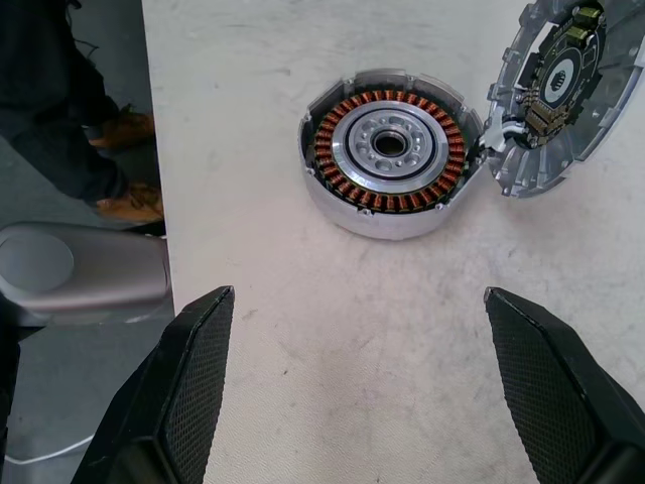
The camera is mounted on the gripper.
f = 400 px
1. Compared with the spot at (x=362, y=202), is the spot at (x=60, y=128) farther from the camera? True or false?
true
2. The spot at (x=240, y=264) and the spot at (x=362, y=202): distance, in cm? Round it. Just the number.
7
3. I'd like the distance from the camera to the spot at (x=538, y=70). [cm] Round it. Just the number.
16
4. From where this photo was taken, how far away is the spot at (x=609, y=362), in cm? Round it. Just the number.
17
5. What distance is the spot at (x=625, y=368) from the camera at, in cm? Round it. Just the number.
17
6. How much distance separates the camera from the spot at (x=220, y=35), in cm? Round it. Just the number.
28
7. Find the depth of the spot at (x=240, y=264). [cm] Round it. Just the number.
20
